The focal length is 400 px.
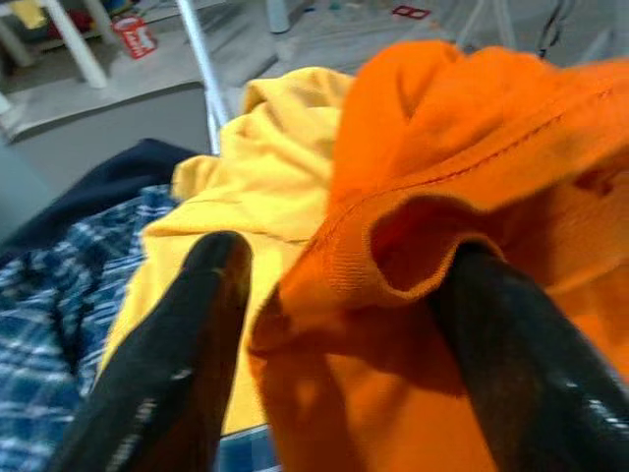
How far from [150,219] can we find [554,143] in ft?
0.718

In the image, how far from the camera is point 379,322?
9.8cm

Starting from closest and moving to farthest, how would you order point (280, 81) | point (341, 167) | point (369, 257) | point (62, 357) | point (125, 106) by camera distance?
point (369, 257) → point (341, 167) → point (62, 357) → point (280, 81) → point (125, 106)

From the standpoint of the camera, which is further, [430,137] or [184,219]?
[184,219]

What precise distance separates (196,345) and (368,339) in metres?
0.050

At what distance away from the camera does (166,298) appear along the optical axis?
71 mm

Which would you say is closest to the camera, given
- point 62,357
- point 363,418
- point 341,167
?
point 363,418

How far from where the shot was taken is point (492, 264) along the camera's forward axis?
76 mm

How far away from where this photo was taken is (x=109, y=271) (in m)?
0.211

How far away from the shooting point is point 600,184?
0.094m

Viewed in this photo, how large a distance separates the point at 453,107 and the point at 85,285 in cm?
19.5

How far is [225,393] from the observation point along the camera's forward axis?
2.95 inches

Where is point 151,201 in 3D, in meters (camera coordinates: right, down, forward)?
(-0.104, -0.023, 0.246)

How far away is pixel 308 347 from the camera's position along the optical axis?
102 mm

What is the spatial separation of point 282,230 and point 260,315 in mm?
96

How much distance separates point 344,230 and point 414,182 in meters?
0.021

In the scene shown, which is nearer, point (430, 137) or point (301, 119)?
point (430, 137)

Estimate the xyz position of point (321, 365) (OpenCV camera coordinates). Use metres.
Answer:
(0.001, 0.033, 0.101)

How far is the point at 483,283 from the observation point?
0.074m

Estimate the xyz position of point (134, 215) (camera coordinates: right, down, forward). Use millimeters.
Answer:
(-118, -14, 252)

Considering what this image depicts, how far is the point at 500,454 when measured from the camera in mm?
69

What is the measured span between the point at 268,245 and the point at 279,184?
34mm

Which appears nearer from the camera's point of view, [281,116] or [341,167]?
[341,167]
